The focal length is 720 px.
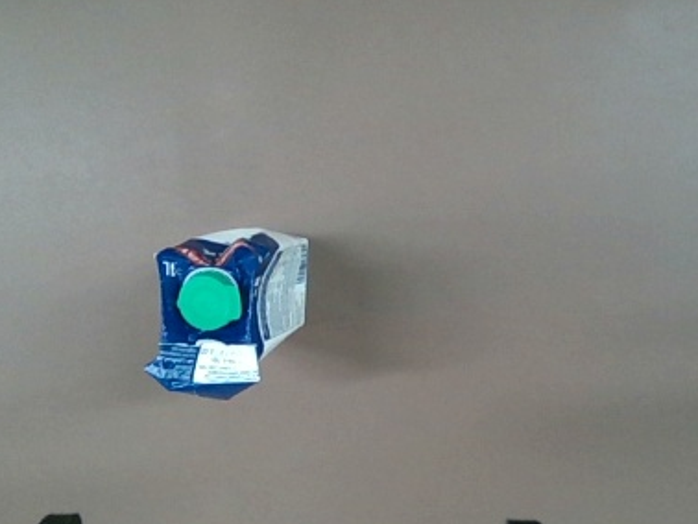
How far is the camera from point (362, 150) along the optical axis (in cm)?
55.9

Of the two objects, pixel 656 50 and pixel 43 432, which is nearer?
pixel 656 50

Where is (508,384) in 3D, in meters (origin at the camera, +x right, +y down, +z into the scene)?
(0.127, 0.098, 0.568)

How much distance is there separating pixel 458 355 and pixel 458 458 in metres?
0.086

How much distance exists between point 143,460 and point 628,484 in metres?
0.399

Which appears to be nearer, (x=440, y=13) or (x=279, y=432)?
(x=440, y=13)

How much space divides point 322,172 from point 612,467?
0.331 meters

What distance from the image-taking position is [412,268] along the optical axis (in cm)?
56.5

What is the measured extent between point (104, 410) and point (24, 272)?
13.2 cm

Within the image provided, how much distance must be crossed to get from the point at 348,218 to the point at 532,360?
7.27 inches

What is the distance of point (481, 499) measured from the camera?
57.8cm

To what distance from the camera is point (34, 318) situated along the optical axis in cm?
58.8

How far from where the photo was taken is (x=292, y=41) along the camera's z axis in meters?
0.555

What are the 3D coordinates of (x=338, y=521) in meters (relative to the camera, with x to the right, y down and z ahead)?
(-0.008, 0.216, 0.588)

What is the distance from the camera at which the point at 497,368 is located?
1.863ft

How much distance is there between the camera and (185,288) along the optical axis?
38.3 cm

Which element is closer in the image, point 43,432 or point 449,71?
point 449,71

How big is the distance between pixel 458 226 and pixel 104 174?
28.5 centimetres

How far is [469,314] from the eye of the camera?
566mm

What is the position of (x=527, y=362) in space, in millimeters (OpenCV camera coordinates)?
(141, 80, 566)

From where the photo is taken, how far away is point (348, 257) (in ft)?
1.862
